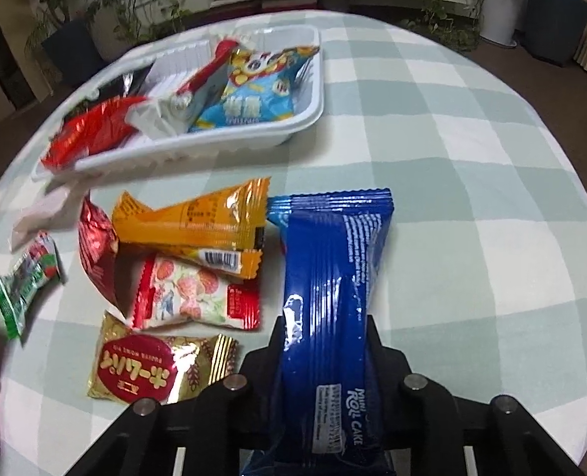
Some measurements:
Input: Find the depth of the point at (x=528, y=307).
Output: 11.7 cm
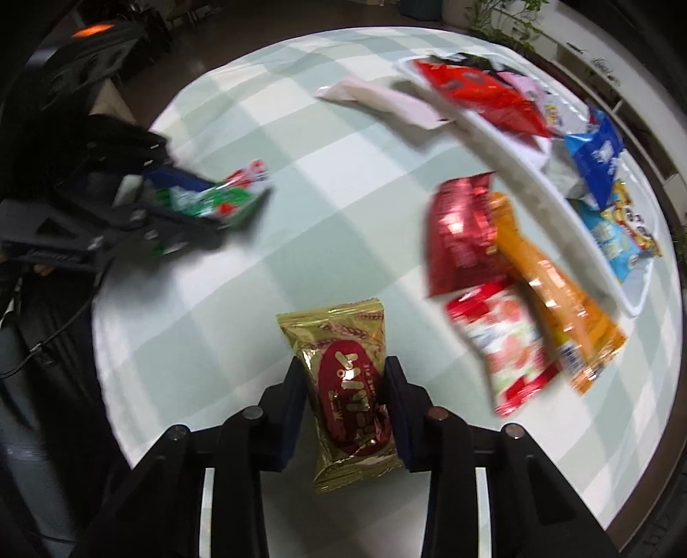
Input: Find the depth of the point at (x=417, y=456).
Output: 6.1 cm
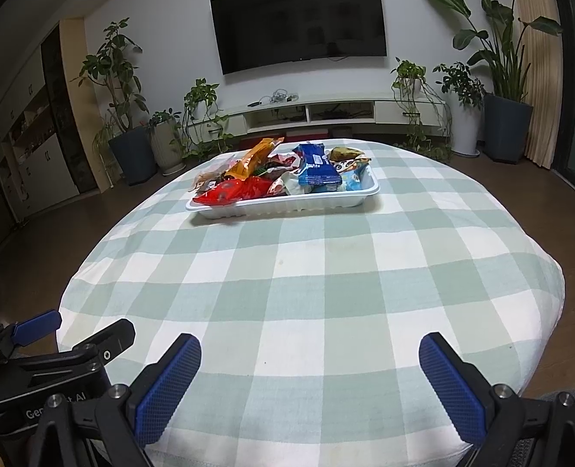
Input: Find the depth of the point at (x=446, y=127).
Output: 159.8 cm
